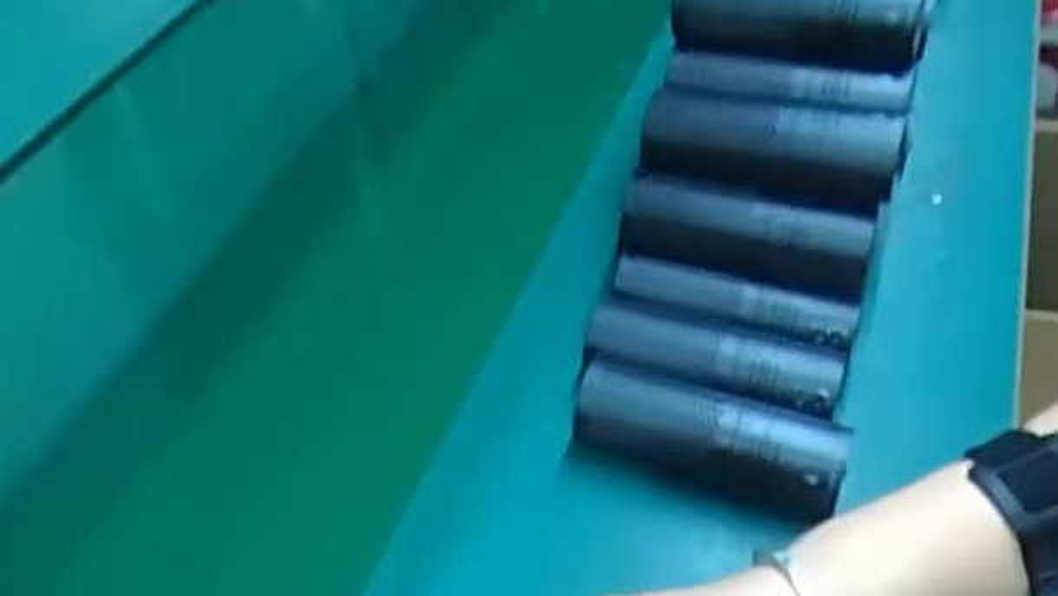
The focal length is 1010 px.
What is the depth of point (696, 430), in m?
0.604
